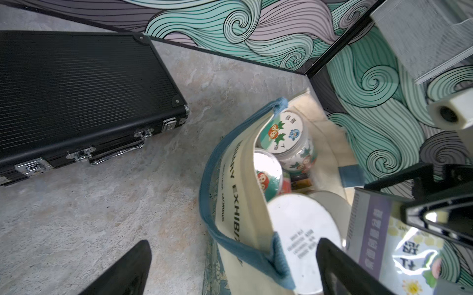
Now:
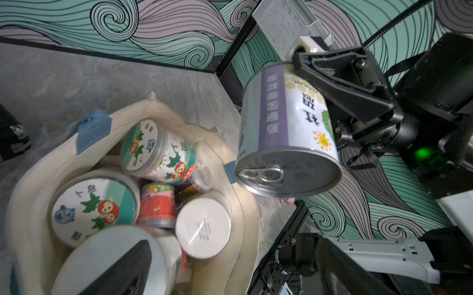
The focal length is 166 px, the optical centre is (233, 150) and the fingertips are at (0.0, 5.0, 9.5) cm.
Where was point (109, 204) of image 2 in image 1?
[263, 176]
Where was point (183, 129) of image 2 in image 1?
[313, 125]
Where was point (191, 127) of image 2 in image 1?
[323, 124]
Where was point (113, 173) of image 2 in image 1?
[266, 152]
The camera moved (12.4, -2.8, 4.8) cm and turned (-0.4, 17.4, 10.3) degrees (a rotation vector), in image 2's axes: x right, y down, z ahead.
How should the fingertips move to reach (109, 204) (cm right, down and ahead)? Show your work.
Match in image 1: (263, 176)
Lens distortion: small
With the camera's turn undone = (263, 176) rotated by (0.4, -17.4, -10.3) degrees = (216, 173)
Shift in x = 216 - 109 = 107 px
Pixels from centre = 216 - 233 = -17 px
Depth = (focal length × move right - pixels from centre × move ahead) / shift = (166 × 12.4 - (-17) × 4.8) / 107 = (2058.4 - (-81.6)) / 107 = 2140 / 107 = 20.0 cm
Right of the camera ≈ -15.0 cm
Down from the camera ≈ 6.1 cm
Offset = (right, down, depth) - fingertips = (-15.0, 6.1, 20.0) - (0.0, 5.0, 9.5) = (-15.0, 1.1, 10.5) cm
Is that point where the fingertips would close? no
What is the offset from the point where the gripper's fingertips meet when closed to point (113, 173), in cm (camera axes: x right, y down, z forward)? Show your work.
Match in image 1: (266, 152)
Lens distortion: small
With the camera's turn undone = (266, 152) rotated by (0.4, -17.4, -10.3) degrees = (215, 149)
Shift in x = 215 - 113 = 102 px
Pixels from centre = 215 - 233 = -18 px
Depth = (focal length × move right - pixels from centre × move ahead) / shift = (166 × 12.4 - (-18) × 4.8) / 102 = (2058.4 - (-86.4)) / 102 = 2144.8 / 102 = 21.0 cm
Right of the camera ≈ -15.2 cm
Down from the camera ≈ 2.7 cm
Offset = (right, down, depth) - fingertips = (-15.2, 2.7, 21.0) - (0.0, 5.0, 9.5) = (-15.2, -2.3, 11.5) cm
Is that point where the fingertips would close? no
